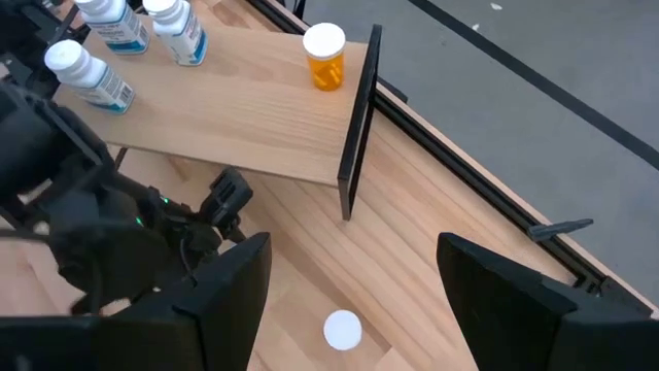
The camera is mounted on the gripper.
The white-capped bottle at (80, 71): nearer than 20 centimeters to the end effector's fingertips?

Nope.

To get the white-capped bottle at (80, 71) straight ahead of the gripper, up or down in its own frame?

Up.

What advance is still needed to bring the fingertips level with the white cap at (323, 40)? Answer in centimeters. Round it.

29 centimeters.

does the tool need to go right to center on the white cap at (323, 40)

Nope.

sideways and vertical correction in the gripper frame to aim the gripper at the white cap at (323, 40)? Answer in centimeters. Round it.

Left by 1 centimeter, up by 8 centimeters.

